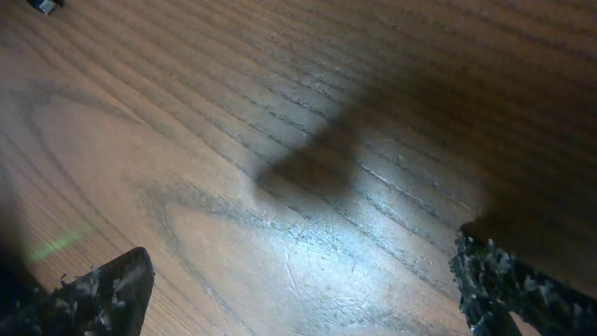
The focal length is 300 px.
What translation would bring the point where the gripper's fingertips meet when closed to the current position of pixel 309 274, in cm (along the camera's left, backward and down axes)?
(-0.6, -2.8, 0.9)

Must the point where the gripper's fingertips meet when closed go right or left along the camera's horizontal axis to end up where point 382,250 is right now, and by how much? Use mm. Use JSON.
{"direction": "right", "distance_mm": 31}

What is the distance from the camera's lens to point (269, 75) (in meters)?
0.107

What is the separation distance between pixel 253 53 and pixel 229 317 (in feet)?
0.413

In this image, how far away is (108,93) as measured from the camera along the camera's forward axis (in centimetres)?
14.6

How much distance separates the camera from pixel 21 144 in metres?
0.195

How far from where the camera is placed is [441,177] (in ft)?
0.301

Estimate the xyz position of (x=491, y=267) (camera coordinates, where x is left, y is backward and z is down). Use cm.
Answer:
(-5.1, -7.8, 2.6)

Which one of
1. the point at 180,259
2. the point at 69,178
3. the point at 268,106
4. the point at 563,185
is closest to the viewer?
the point at 563,185

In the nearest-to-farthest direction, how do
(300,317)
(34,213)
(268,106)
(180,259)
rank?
1. (268,106)
2. (300,317)
3. (180,259)
4. (34,213)

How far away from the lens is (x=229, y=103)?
11.8cm

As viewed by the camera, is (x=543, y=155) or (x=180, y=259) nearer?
(x=543, y=155)

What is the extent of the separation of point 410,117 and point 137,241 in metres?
0.156

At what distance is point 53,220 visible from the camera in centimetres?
20.4

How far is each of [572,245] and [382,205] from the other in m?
0.051

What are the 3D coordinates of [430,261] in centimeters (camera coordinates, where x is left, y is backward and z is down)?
(-4.5, -10.0, 3.1)

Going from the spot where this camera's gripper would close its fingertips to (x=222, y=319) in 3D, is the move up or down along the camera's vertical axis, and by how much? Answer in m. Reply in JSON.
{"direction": "down", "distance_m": 0.044}

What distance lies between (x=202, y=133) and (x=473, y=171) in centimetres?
10.0

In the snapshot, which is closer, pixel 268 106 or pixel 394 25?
pixel 394 25

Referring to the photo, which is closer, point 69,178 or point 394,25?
point 394,25

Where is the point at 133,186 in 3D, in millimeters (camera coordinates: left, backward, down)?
(84, -157, 10)

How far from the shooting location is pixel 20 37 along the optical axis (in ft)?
0.538

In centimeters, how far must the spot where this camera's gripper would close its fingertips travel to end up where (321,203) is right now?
2.9

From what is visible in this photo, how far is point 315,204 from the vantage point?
0.113 m

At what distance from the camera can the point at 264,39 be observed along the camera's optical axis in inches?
4.10

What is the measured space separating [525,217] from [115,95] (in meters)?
0.170

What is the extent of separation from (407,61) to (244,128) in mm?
62
